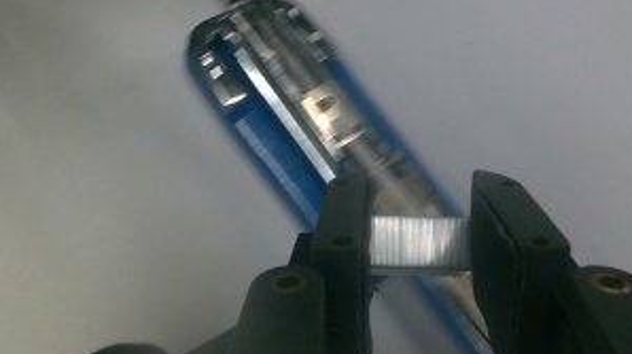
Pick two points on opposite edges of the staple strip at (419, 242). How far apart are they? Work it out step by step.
True size ~ 1.1 cm
Edge pixels: (419, 217), (419, 274)
Size in the image = 274 - 217 = 57 px
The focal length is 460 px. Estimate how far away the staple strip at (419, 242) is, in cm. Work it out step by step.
Distance from the camera = focal length * true size / size in the image = 460 * 1.1 / 57 = 8.9 cm
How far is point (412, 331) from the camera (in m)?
0.160
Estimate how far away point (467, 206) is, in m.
0.185
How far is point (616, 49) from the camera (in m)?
0.232
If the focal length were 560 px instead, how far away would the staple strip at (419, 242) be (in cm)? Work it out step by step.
Distance from the camera = focal length * true size / size in the image = 560 * 1.1 / 57 = 10.8 cm
